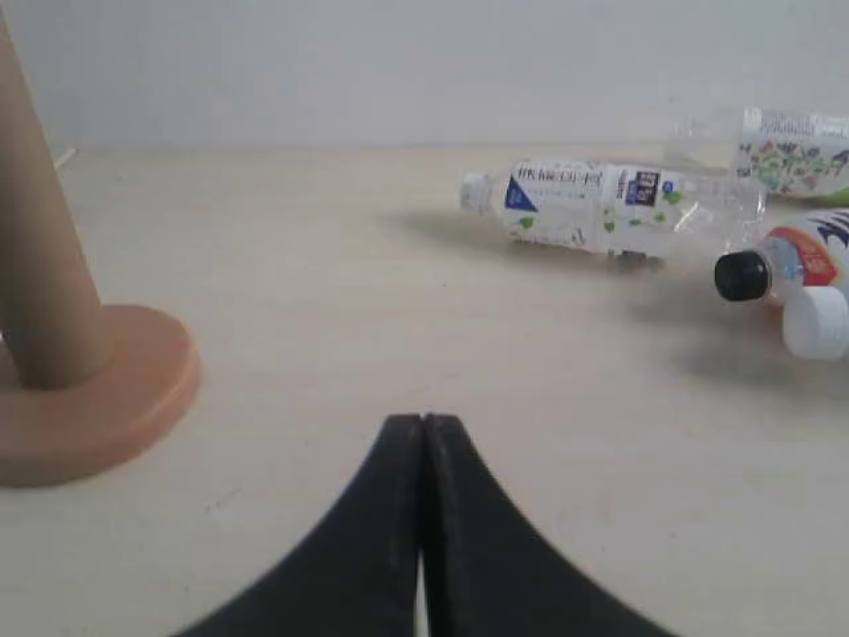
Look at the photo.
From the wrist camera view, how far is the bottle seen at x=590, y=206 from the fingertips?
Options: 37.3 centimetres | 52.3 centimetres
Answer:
37.3 centimetres
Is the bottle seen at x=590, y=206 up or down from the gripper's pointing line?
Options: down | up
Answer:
down
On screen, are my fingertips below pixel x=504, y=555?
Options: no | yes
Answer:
no
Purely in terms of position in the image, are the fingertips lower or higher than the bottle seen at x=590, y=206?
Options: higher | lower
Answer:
lower
